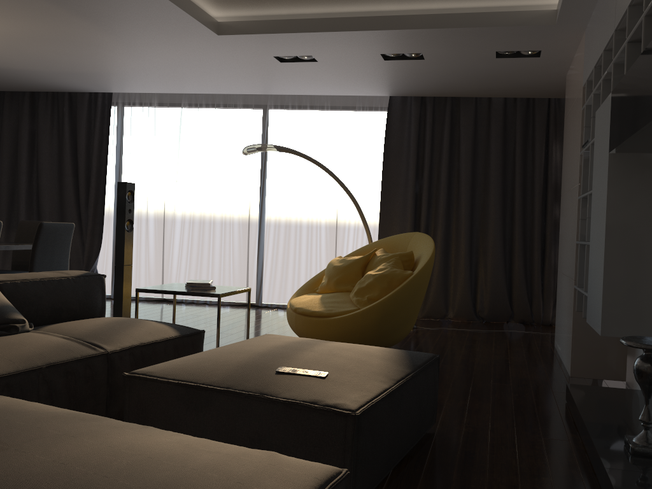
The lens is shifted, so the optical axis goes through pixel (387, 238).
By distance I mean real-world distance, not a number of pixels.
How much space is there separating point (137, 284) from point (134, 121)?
2049mm

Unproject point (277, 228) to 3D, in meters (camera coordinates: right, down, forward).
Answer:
(-1.34, -0.12, 6.83)

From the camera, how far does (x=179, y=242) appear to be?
23.0ft

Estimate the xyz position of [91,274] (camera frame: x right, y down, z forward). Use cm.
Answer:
(-185, 22, 350)

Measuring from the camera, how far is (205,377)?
7.22ft

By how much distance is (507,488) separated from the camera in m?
2.23

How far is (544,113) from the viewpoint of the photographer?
6.10 meters

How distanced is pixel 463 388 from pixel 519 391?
36cm

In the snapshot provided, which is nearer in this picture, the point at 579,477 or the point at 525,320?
the point at 579,477

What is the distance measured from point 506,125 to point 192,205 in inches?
155

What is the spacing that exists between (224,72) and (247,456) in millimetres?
4806

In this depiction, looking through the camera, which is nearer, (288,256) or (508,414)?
(508,414)

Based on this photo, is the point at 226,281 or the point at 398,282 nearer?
the point at 398,282

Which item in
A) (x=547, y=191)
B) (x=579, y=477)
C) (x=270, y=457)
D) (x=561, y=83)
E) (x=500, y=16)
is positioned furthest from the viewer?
(x=547, y=191)

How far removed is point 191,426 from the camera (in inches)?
83.5

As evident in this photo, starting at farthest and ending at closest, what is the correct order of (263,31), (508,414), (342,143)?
1. (342,143)
2. (263,31)
3. (508,414)

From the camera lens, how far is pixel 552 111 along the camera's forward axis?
6.10 m

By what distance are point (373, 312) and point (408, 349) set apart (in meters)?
0.93

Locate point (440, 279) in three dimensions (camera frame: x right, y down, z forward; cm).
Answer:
(60, 46, 635)

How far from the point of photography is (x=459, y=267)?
6.32 m

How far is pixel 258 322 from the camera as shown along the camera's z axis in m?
5.82

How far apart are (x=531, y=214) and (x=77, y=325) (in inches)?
185

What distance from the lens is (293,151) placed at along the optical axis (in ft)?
17.6
